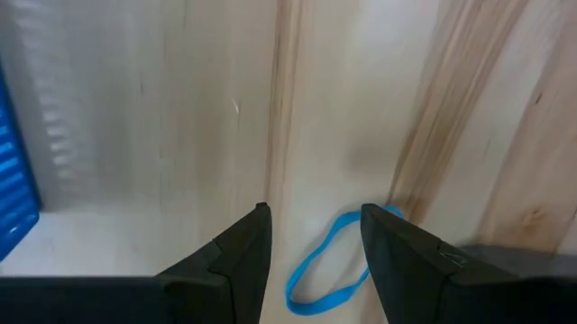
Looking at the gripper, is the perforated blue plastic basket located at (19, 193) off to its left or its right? left
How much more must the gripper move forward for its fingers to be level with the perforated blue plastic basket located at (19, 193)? roughly 1.8 cm
